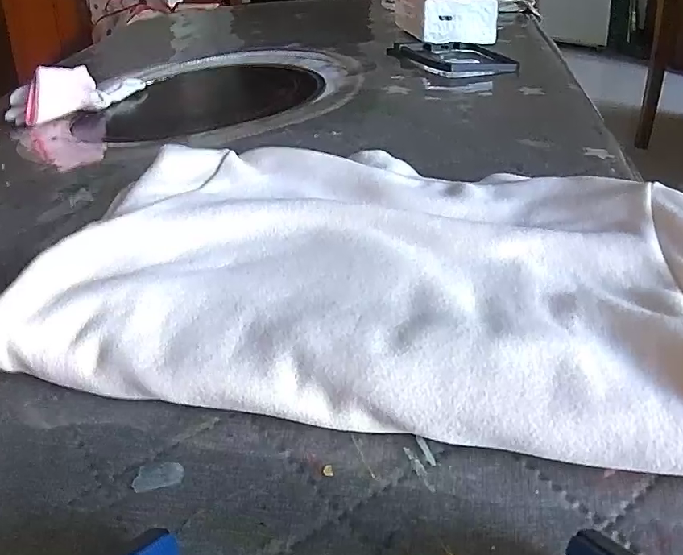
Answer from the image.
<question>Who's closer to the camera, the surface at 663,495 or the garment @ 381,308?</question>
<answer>surface at 663,495</answer>
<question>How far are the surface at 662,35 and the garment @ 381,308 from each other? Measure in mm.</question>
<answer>2293</answer>
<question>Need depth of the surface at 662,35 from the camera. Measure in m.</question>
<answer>1.912</answer>
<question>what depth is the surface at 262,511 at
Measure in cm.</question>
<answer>16.3</answer>
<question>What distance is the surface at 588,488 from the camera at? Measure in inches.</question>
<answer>6.4</answer>
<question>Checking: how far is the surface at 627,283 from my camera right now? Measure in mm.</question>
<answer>207</answer>
